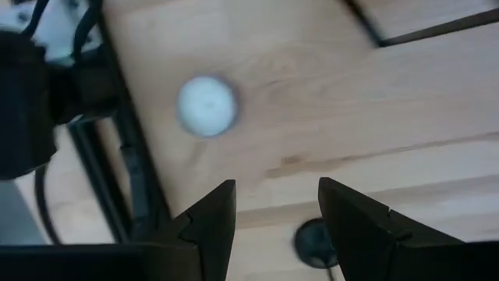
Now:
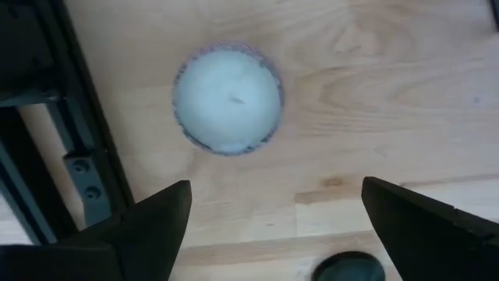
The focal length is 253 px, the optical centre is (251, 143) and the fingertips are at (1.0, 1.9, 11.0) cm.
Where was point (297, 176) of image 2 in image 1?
[264, 156]
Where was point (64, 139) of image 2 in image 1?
[119, 137]
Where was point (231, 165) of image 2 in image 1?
[220, 150]
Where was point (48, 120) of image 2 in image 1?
[111, 128]
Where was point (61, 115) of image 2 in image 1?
[118, 124]
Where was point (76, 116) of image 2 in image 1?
[126, 125]
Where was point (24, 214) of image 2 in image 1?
[100, 198]
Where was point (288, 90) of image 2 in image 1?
[247, 97]
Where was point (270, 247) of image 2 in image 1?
[255, 216]
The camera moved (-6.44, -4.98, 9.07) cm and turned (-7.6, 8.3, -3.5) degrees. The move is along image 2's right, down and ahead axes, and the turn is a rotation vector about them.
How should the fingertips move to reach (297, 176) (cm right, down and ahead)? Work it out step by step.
Match in image 1: (264, 156)
Lens distortion: small
Without the rotation = (264, 156) rotated by (7.6, -8.3, 3.5) degrees = (227, 122)
Disparity in x = 227 − 297 = -70 px
Pixels from centre = 227 − 251 = -24 px
Depth = (focal length × move right − pixels from centre × move ahead) ÷ disparity = (253 × (-6.44) − (-24) × 9.07) ÷ (-70) = (-1629.32 − (-217.68)) ÷ (-70) = -1411.64 ÷ (-70) = 20.2 cm
Right of the camera = (x − centre x) × depth ÷ focal length = (297 − 251) × 20.2 ÷ 253 = 3.7 cm
Down from the camera = (y − centre y) × depth ÷ focal length = (176 − 143) × 20.2 ÷ 253 = 2.6 cm
From the fingertips = (right, down, depth) − fingertips = (3.7, 2.6, 20.2) − (1.0, 1.9, 11.0) = (2.7, 0.7, 9.2) cm
If I closed now, would that point be between the fingertips? no
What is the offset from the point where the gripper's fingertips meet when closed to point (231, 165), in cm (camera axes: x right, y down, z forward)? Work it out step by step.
Match in image 1: (220, 150)
Lens distortion: small
Without the rotation = (220, 150) rotated by (7.6, -8.3, 3.5) degrees = (182, 113)
Disparity in y = 113 − 165 = -52 px
Pixels from centre = 113 − 143 = -30 px
Depth = (focal length × move down − pixels from centre × move ahead) ÷ disparity = (253 × (-4.98) − (-30) × 9.07) ÷ (-52) = (-1259.94 − (-272.1)) ÷ (-52) = -987.84 ÷ (-52) = 19.0 cm
Right of the camera = (x − centre x) × depth ÷ focal length = (231 − 251) × 19.0 ÷ 253 = -1.5 cm
Down from the camera = (y − centre y) × depth ÷ focal length = (165 − 143) × 19.0 ÷ 253 = 1.7 cm
From the fingertips = (right, down, depth) − fingertips = (-1.5, 1.7, 19.0) − (1.0, 1.9, 11.0) = (-2.5, -0.2, 8.0) cm
If I closed now, would that point be between the fingertips? no
